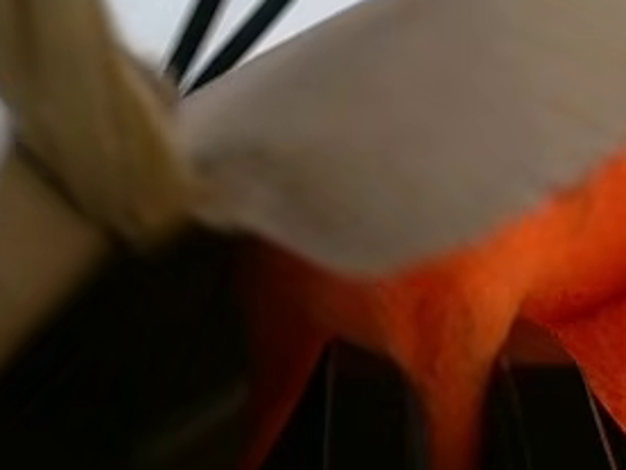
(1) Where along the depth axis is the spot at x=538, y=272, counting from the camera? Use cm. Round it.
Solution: 9 cm
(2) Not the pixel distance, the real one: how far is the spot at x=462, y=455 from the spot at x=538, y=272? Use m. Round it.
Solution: 0.02 m
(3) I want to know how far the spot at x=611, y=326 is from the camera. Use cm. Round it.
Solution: 9 cm
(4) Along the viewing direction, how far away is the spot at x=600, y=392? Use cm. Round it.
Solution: 9 cm
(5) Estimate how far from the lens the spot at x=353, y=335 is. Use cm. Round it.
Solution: 8 cm
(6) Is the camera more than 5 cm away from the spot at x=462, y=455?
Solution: yes
